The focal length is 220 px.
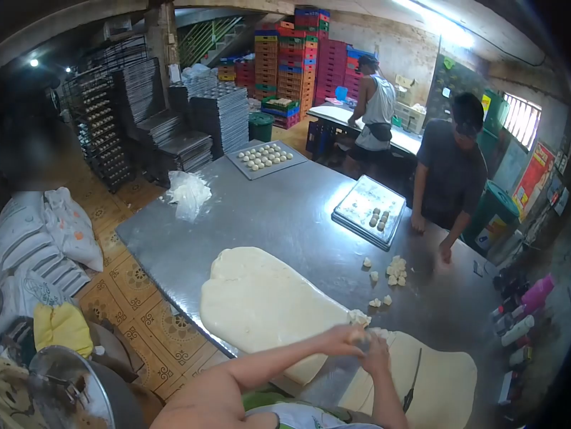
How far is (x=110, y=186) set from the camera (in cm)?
230.9

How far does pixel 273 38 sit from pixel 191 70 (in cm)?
212.8

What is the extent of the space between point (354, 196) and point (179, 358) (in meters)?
1.569

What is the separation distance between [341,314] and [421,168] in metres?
0.950

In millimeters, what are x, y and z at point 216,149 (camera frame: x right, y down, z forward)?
(-712, -689, 2165)

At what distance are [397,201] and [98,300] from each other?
2.426 meters

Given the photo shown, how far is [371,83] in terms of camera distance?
5.035 ft

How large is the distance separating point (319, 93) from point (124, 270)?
426.9cm

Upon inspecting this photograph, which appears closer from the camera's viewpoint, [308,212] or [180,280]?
[180,280]

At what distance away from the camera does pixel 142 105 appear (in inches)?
69.39

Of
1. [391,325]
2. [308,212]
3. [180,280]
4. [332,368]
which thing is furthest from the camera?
[308,212]

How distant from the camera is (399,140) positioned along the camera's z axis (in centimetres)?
199.8

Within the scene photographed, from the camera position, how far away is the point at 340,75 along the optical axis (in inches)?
140.89

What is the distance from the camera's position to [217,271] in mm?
791

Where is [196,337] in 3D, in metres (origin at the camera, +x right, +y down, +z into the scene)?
(-0.615, 0.881, 1.291)

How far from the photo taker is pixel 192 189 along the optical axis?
3.471 feet

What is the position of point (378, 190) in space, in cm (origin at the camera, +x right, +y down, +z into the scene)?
(59.7, -15.0, 130.1)

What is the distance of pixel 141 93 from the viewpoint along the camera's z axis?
5.467ft

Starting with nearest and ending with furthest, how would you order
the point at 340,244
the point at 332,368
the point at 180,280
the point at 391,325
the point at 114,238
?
1. the point at 332,368
2. the point at 391,325
3. the point at 180,280
4. the point at 340,244
5. the point at 114,238

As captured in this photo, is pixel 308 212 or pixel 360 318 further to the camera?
pixel 308 212

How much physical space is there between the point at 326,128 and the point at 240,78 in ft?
8.431

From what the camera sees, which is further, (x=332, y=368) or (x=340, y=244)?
(x=340, y=244)

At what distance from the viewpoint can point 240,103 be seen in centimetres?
206.4
